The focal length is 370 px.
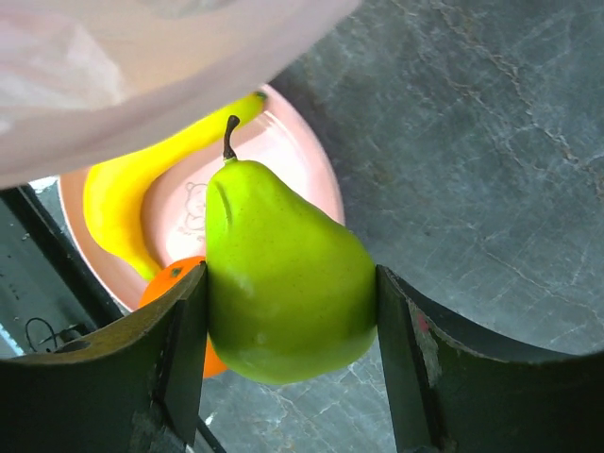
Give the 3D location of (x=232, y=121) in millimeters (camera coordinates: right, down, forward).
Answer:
(-33, -52, 180)

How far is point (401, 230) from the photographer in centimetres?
22.9

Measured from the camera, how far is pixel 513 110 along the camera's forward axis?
18.9 centimetres

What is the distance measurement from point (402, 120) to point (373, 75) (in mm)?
29

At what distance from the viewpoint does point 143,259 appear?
26.8 cm

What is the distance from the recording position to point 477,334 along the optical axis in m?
0.082

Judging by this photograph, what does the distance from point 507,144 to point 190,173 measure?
0.618 feet

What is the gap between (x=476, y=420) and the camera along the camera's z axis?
63mm

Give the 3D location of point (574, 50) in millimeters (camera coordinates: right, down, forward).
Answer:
(130, -84, 174)

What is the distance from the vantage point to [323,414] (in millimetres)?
306

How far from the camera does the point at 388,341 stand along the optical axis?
0.123m

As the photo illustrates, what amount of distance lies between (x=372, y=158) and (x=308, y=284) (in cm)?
11.6

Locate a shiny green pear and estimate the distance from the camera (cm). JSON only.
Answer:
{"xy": [284, 284], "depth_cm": 12.5}

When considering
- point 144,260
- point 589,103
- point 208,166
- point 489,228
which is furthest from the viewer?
point 144,260

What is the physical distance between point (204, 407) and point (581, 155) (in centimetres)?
34.9

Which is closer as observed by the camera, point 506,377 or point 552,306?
point 506,377

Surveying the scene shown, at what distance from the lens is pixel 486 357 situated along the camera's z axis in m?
0.062

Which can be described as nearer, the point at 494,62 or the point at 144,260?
the point at 494,62
